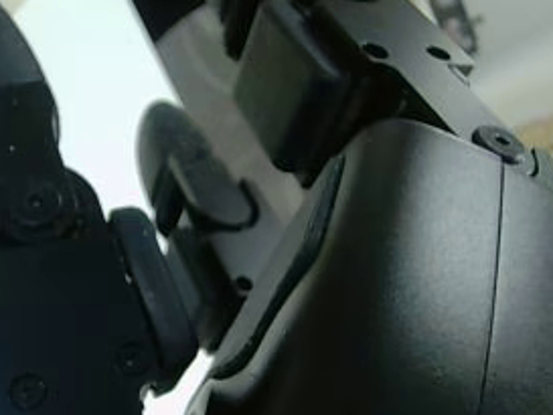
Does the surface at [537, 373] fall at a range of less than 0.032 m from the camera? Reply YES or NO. NO
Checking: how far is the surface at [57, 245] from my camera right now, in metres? around 0.077 m
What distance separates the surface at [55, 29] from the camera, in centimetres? around 43.4 cm
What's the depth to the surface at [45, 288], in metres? around 0.073 m
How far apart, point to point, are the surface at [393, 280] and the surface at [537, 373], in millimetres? around 18 mm
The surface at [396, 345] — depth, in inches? around 2.6 in
